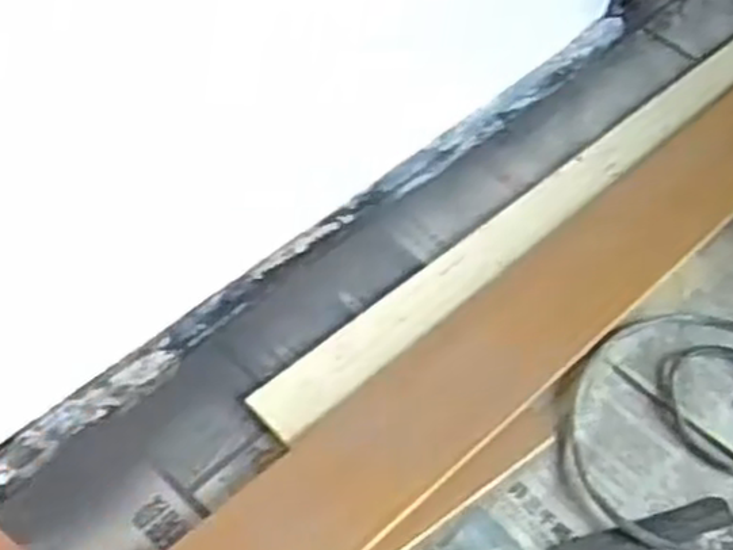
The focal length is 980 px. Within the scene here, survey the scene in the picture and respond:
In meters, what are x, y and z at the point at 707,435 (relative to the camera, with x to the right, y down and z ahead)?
(0.228, 0.107, 0.640)

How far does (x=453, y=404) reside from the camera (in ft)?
2.100

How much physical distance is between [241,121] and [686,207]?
1.136ft

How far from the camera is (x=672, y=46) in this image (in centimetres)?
85.7

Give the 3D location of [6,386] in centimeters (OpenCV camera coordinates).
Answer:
(-23.9, 7.5, 66.6)

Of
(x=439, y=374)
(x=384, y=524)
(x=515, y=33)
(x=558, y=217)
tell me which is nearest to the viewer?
(x=384, y=524)

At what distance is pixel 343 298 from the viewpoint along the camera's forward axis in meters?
0.701

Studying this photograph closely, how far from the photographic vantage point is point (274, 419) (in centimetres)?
64.0

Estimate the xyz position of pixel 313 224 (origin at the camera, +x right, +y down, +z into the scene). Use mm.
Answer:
(-39, -38, 742)

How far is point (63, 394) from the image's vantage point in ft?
2.171

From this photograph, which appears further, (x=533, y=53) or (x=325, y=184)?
(x=533, y=53)

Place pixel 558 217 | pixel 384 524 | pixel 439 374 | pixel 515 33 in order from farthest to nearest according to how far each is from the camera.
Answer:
pixel 515 33 → pixel 558 217 → pixel 439 374 → pixel 384 524

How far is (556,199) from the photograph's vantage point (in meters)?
0.743

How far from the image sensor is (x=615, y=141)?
781 millimetres

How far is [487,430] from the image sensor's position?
0.629 metres

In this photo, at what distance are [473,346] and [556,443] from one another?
0.286 feet

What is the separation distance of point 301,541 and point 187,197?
29.2 cm

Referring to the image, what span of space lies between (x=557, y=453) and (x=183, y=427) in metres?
0.243

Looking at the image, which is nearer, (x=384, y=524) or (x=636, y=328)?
(x=384, y=524)

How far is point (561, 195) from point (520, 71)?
14.4 cm

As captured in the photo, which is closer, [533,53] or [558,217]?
[558,217]

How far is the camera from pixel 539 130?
2.628 ft

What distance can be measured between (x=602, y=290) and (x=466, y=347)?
11.1 centimetres
